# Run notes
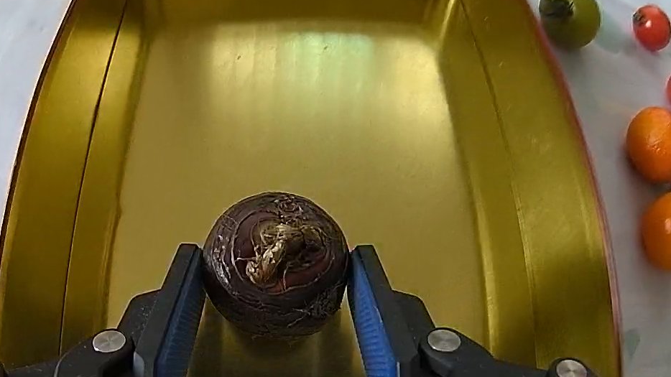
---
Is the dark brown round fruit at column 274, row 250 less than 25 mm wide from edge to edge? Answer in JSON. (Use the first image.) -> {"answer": false}
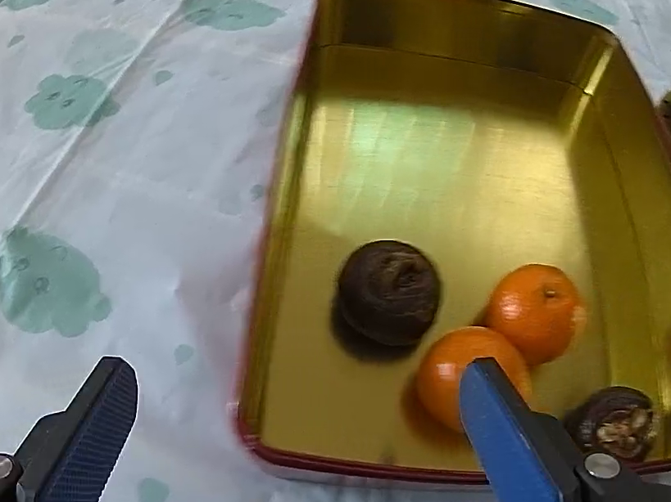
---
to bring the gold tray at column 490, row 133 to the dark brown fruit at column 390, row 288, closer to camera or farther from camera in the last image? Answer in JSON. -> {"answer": "closer"}
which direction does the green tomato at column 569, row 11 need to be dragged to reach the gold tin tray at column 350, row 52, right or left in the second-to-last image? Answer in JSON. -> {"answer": "left"}
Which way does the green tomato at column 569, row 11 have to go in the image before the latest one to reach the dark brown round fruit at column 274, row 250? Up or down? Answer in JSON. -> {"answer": "down"}
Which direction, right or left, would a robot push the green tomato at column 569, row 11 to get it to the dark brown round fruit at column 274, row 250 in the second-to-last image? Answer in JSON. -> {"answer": "left"}
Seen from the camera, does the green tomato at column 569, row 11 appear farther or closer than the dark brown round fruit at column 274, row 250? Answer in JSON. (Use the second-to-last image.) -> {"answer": "farther"}
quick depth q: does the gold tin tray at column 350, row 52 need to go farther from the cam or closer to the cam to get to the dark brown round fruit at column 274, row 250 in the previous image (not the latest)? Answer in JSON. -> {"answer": "closer"}
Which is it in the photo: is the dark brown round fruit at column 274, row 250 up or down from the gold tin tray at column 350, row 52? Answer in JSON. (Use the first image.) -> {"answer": "down"}
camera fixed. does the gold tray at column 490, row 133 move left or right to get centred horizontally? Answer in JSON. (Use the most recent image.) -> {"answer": "left"}
